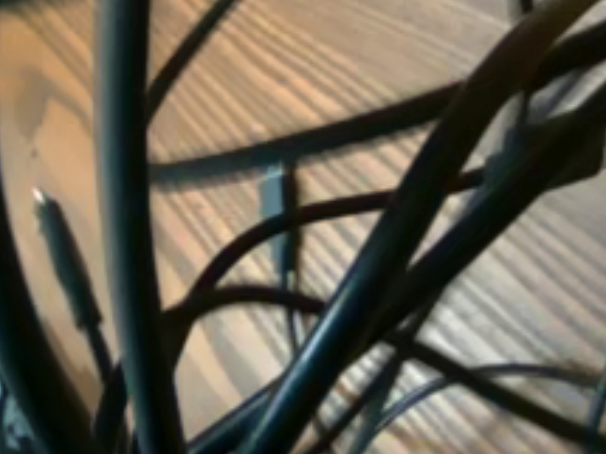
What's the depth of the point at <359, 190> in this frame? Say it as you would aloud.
thirty-three centimetres
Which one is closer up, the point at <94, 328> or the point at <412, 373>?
the point at <412, 373>
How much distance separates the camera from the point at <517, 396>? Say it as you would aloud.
twenty-eight centimetres
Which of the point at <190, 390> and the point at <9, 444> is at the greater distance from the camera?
the point at <9, 444>
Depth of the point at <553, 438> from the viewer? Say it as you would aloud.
twenty-seven centimetres
